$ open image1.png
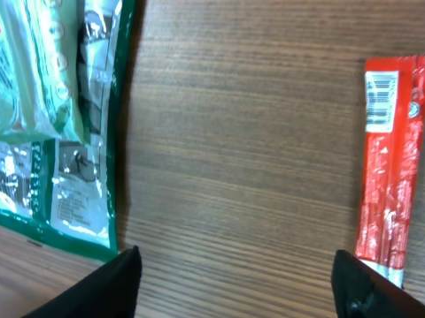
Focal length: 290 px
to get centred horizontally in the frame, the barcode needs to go left.
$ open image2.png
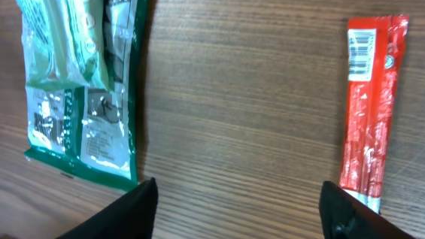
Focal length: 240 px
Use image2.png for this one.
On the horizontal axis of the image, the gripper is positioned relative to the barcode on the left.
